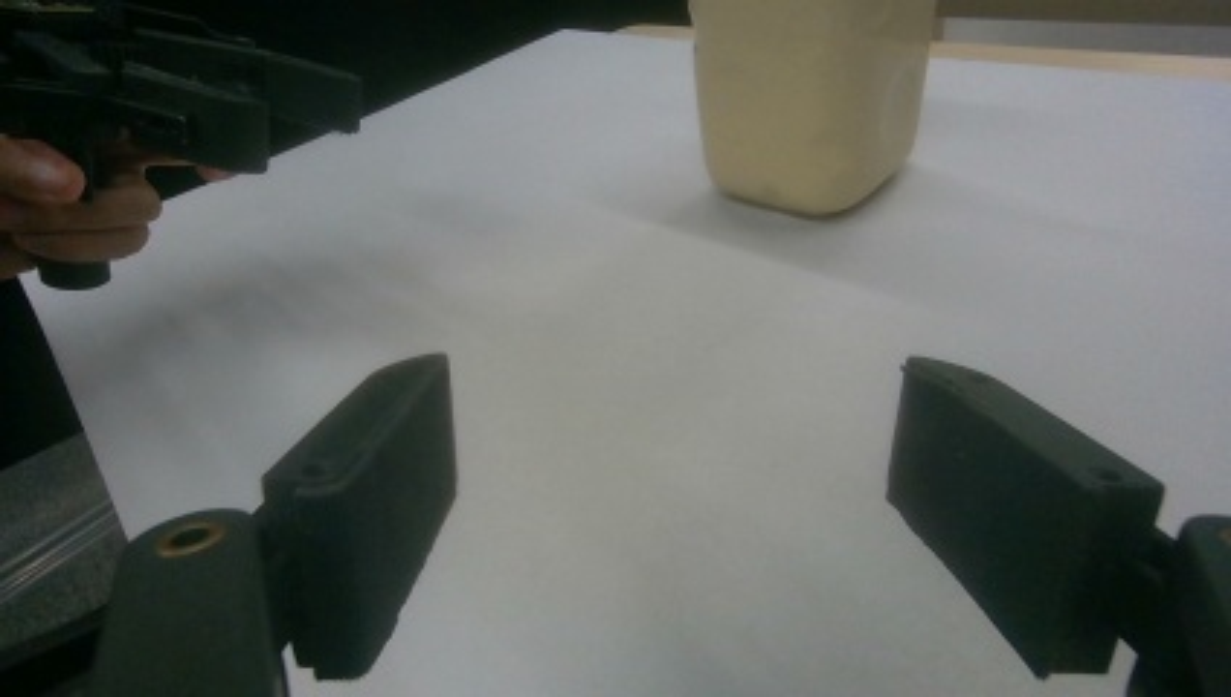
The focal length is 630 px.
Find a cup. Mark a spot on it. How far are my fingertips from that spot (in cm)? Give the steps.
Where the fingertips would meet: at (664, 385), depth ≈ 11.2 cm
Cup: at (814, 94), depth ≈ 24.9 cm
Forward = object depth - fingertip depth = 24.9 - 11.2 = 13.7 cm
Right of the fingertips ≈ 7.0 cm
Down from the fingertips ≈ -10.7 cm
Distance = √(forward² + right² + down²) = √(13.7² + 7.0² + (-10.7)²) = 18.7 cm
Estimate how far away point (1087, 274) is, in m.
0.232
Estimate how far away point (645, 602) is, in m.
0.165
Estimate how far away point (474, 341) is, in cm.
26.6
